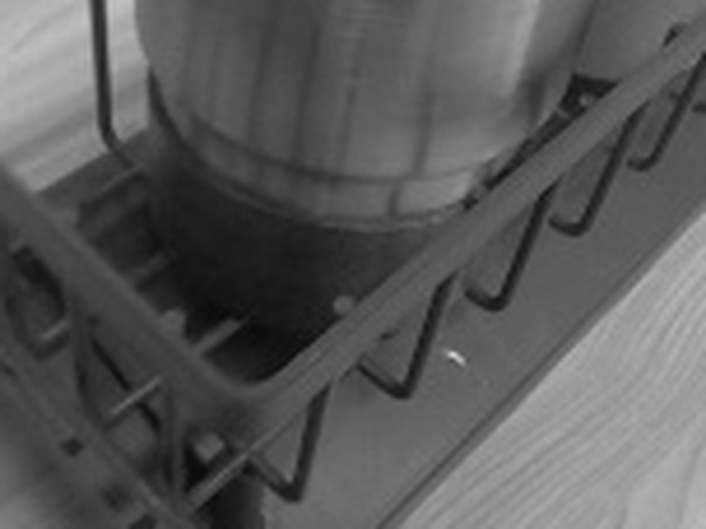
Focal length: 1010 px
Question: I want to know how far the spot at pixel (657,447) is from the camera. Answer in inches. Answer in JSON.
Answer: {"estimate_in": 9.1}

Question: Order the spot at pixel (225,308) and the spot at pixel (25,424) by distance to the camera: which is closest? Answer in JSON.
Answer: {"estimate": "spot at pixel (225,308)"}

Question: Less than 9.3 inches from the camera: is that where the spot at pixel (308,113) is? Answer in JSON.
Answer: {"estimate": true}

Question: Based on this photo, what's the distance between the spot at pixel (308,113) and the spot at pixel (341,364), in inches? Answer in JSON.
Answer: {"estimate_in": 1.4}

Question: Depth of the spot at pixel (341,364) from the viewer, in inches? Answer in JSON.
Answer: {"estimate_in": 4.7}

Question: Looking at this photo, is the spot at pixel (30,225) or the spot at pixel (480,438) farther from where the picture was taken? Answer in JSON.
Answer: {"estimate": "spot at pixel (480,438)"}

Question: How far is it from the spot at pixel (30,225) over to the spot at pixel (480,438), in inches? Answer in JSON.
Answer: {"estimate_in": 4.9}

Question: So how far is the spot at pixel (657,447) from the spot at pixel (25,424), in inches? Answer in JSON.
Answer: {"estimate_in": 5.4}

